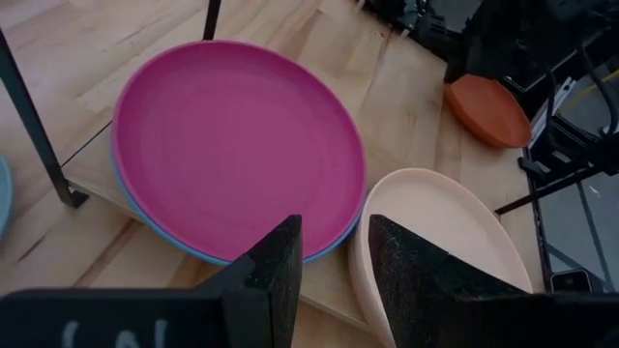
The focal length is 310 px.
fingertips to the magenta plate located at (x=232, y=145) along approach axis (centimeters): 15.4
the magenta plate lateral offset from jaws (centimeters): left by 7.5
